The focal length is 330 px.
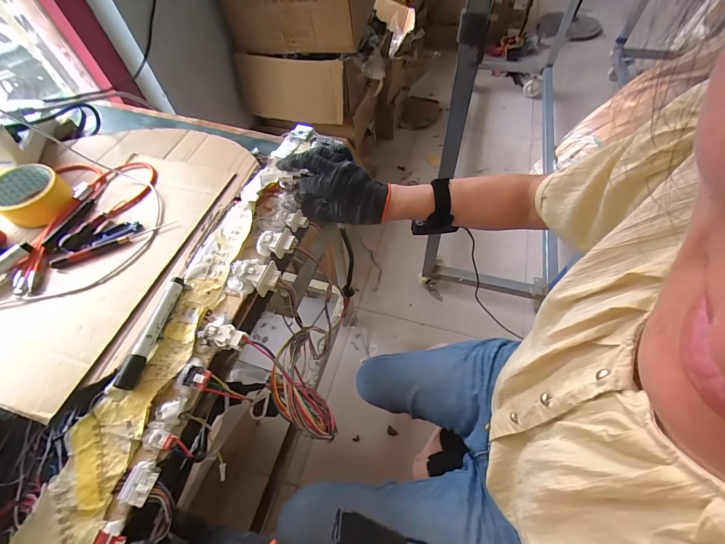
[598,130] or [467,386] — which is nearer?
[467,386]

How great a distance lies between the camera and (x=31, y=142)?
0.542 metres

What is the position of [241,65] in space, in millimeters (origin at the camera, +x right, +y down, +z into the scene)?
(-432, -739, 1176)

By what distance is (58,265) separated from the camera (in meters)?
0.439

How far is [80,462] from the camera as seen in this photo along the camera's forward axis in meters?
0.317

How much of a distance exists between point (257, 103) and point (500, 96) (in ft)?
4.932

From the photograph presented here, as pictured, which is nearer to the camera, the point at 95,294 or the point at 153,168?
the point at 95,294

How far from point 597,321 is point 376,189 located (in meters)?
0.309

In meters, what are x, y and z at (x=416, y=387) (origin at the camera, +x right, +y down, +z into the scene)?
(0.107, 0.230, 0.651)

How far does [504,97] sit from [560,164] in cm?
89.3

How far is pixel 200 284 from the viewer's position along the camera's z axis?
16.40 inches

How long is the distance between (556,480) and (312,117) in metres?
1.461

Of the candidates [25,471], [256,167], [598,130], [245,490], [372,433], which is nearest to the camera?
[25,471]

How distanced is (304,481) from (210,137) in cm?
94.1

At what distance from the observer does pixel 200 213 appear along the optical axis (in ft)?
1.583

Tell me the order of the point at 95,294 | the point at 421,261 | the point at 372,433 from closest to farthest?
the point at 95,294 < the point at 372,433 < the point at 421,261

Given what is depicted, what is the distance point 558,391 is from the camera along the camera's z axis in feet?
0.921

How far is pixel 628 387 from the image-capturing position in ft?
0.694

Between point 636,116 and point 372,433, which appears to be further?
point 636,116

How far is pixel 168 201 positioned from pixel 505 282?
1.001m

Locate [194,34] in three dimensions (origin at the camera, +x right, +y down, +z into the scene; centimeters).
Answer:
(-56.4, -79.6, 109.9)

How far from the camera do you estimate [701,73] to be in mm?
1485

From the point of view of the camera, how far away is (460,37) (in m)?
0.548
